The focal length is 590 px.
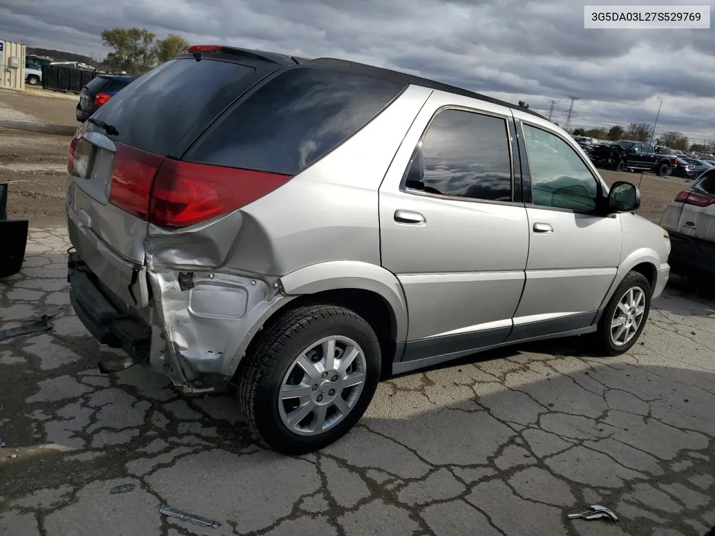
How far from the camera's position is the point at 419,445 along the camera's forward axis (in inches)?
123

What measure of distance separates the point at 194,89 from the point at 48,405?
1.78 metres

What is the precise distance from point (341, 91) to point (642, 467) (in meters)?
2.55

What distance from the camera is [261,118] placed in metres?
2.59

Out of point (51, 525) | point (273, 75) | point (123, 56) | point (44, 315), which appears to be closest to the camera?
point (51, 525)

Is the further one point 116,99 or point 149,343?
point 116,99

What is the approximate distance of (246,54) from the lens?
114 inches

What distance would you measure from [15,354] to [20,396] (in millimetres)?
532

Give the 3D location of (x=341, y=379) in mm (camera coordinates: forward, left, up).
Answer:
(2871, 77, -544)

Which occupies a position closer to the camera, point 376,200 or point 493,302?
point 376,200

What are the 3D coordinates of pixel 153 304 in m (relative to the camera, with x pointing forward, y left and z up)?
(2.46, 0.85, -0.15)

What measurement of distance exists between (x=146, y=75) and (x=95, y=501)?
2.19 m

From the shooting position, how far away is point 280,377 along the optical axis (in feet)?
8.61

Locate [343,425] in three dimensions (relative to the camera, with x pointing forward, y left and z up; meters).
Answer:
(3.00, 0.07, -0.80)

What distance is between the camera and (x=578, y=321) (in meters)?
4.27

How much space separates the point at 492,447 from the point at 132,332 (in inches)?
77.0

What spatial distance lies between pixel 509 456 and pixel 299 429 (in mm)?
1159

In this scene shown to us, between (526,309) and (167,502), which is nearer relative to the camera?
(167,502)

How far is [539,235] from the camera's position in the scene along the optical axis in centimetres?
361

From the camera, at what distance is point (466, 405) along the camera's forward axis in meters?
3.64

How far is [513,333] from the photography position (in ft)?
12.3

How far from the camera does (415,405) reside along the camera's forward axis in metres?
3.55

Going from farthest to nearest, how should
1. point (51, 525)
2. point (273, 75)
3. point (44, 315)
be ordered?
1. point (44, 315)
2. point (273, 75)
3. point (51, 525)
